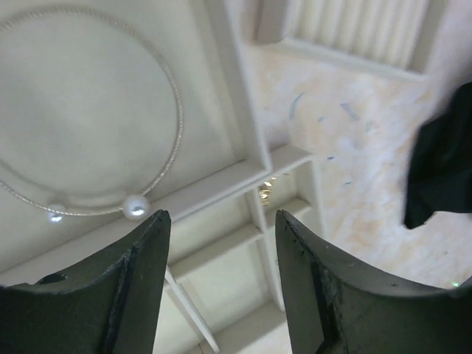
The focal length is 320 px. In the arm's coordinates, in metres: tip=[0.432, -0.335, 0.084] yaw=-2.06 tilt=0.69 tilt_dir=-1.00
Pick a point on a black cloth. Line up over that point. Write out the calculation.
Black cloth: pixel (470, 164)
Spot straight below the gripper: (184, 181)
Error right in the picture ≈ 0.252 m
Error up in the picture ≈ -0.005 m (measured in the arm's xy plane; from this camera angle, the point appears above the landing spot)
Picture right, in the arm's axes = (cos(yaw), sin(yaw)) = (cos(-2.06), sin(-2.06)) = (-0.470, -0.883)
Picture up, in the arm's axes = (-sin(yaw), cos(yaw)) = (0.883, -0.470)
Move = error right × picture right + error up × picture up = 0.252 × (-0.470, -0.883) + (-0.005) × (0.883, -0.470) = (-0.123, -0.220) m
New position = tip + move = (0.432, -0.335) + (-0.123, -0.220) = (0.309, -0.555) m
Distance to move = √((-0.123)² + (-0.220)²) = 0.252 m
Already lined up (within 0.02 m)? 0.252 ≥ 0.02, so no
